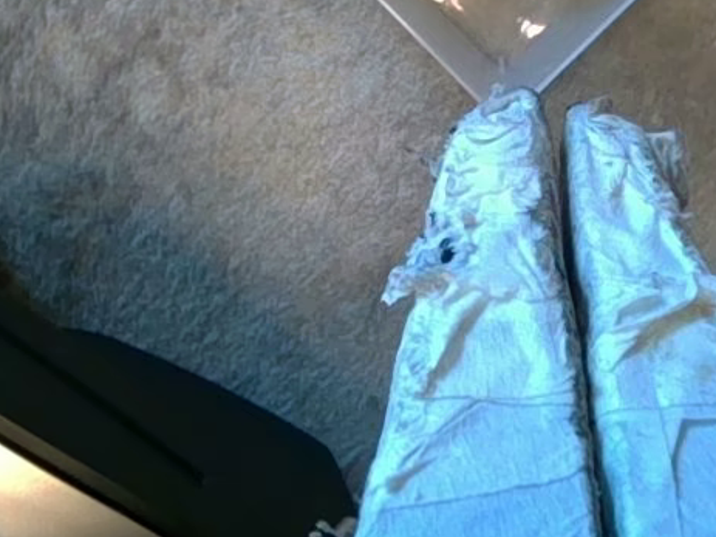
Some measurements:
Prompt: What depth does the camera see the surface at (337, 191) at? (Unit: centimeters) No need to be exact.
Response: 58 centimeters.

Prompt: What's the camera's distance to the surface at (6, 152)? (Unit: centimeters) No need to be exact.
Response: 59 centimeters.

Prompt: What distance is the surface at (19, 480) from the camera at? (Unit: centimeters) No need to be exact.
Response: 36 centimeters.

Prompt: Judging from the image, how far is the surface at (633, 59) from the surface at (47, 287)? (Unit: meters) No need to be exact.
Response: 0.37 meters.

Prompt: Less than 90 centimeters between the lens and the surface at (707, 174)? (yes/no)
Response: Yes.

